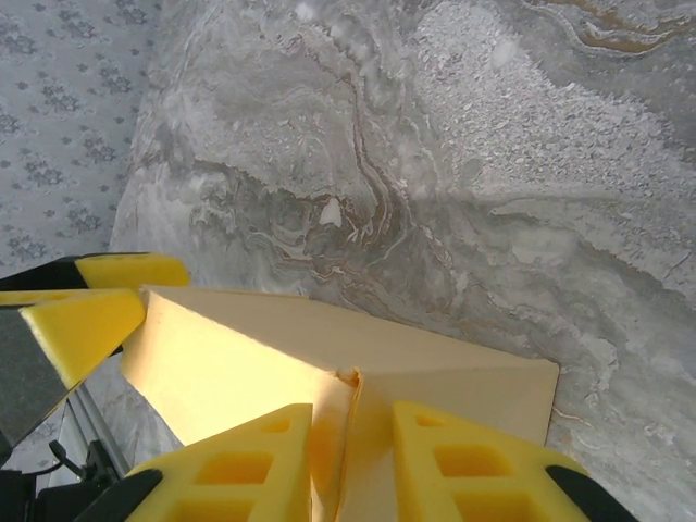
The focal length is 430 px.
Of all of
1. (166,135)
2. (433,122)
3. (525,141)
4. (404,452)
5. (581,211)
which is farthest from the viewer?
(166,135)

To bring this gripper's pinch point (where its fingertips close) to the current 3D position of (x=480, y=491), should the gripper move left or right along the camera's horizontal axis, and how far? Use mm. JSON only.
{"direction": "right", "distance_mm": 17}

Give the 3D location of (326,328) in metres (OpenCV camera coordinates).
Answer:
(-0.008, 0.025, 0.156)

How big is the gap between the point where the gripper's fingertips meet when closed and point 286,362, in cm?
2.3

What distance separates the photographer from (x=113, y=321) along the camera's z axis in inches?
6.79

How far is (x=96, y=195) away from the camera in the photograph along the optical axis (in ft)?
2.269

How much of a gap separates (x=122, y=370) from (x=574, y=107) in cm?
22.8

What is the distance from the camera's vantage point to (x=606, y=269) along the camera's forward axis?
5.83 inches

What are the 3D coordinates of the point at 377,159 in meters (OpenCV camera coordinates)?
(0.016, -0.058, 0.243)

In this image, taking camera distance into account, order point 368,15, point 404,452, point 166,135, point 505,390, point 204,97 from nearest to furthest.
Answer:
point 404,452 < point 505,390 < point 368,15 < point 204,97 < point 166,135

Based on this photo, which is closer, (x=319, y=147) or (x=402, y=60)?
(x=402, y=60)

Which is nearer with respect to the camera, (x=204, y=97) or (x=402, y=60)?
(x=402, y=60)

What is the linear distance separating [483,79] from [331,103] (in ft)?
0.381

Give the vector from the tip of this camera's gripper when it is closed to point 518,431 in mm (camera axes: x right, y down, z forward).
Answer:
(54, 20, 43)

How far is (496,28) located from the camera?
0.648ft

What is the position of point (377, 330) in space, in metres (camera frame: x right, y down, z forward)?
(0.012, 0.028, 0.173)

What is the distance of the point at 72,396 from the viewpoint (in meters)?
0.679

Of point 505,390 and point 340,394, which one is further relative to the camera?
point 505,390

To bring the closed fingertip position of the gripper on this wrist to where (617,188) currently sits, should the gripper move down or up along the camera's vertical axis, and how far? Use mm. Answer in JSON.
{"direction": "up", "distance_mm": 61}

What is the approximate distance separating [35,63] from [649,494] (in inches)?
32.44

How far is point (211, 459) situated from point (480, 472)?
0.046 m

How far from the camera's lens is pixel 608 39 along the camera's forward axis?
16.0cm

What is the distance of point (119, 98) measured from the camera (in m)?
0.694

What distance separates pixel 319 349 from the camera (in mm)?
117

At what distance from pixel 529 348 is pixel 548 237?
0.044 m

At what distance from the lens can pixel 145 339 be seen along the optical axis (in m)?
0.181

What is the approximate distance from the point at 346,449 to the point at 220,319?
0.075m
